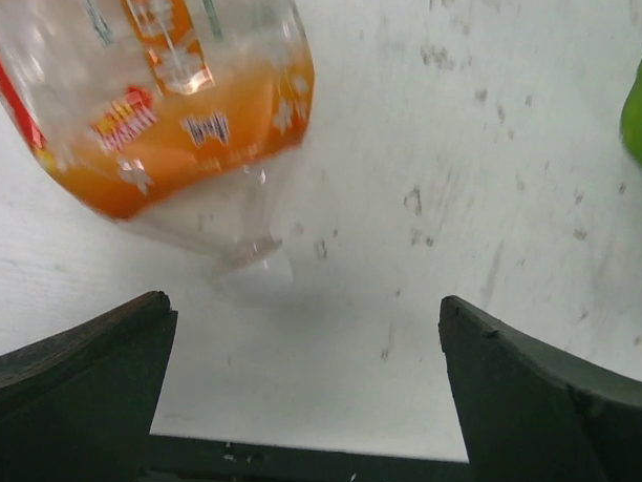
[request] Along the viewing direction, how far away is the point at column 461, row 474?
[reply] ~28.3 centimeters
[request] Nearer to camera: the point at column 595, row 415, or the point at column 187, row 401?
[reply] The point at column 595, row 415
[request] Does the gap between the lens and the point at column 121, row 364 exceed 20 centimeters? (Y/N)
[reply] N
[request] Is the point at column 94, row 258 more in the foreground than the point at column 410, row 456? (Y/N)
[reply] Y
